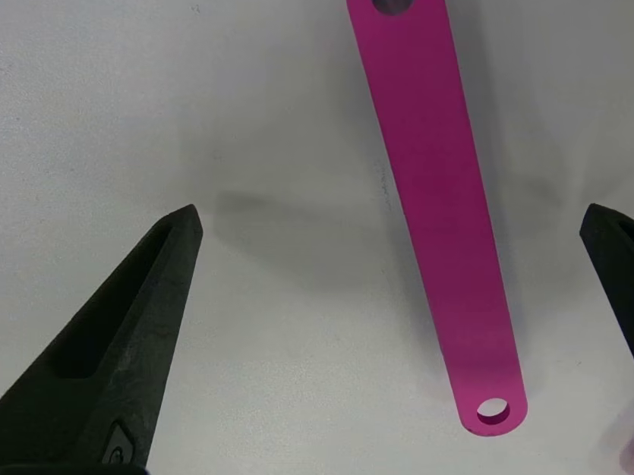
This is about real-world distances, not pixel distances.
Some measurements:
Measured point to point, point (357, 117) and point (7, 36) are 84 millimetres apart.
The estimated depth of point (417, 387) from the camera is 148 millimetres.
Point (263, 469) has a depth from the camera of 162 millimetres.
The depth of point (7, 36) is 120 millimetres.
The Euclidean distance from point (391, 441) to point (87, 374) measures 106 millimetres.
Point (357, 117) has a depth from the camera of 121 millimetres.
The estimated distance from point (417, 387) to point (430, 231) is 56 millimetres.
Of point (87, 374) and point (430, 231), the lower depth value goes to point (87, 374).
